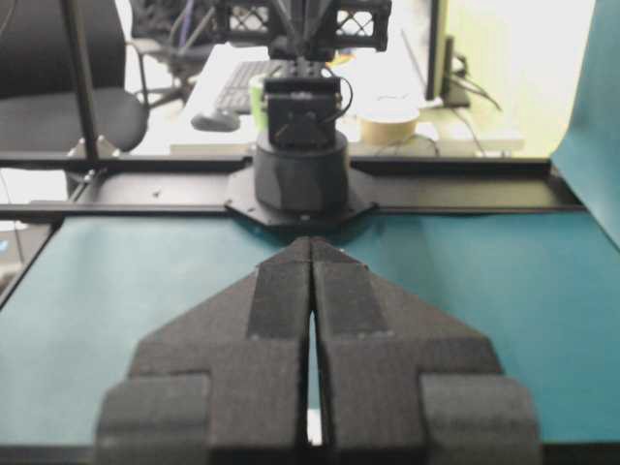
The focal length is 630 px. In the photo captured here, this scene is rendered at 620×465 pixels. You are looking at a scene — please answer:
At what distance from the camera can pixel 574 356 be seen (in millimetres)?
436

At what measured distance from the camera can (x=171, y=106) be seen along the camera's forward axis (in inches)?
111.54

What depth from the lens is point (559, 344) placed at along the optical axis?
44.8 centimetres

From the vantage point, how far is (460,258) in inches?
21.56

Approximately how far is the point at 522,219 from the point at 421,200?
10.1 cm

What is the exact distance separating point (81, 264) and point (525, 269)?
0.38m

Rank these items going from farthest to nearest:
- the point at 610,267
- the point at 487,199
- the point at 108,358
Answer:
the point at 487,199 > the point at 610,267 > the point at 108,358

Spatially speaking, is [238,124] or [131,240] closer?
[131,240]

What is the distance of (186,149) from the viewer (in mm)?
937

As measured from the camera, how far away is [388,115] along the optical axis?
2.981ft

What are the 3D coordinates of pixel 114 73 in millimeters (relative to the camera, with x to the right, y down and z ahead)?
(-533, -469, 1754)

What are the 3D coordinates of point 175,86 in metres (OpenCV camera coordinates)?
(-0.604, -0.718, 2.918)

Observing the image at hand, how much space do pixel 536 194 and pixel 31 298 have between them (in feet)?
1.63

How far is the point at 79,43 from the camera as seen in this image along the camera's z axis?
66.3cm

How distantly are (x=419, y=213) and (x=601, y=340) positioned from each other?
0.22 m

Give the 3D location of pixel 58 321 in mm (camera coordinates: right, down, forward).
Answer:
(-191, 61, 486)

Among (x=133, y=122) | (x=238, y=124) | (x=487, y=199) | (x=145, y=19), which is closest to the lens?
(x=487, y=199)

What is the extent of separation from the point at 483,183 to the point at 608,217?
136 millimetres

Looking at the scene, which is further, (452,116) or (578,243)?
(452,116)

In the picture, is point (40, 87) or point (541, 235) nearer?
point (541, 235)

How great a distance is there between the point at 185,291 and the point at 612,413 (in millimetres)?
324

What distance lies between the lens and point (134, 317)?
490mm

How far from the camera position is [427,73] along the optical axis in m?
1.06
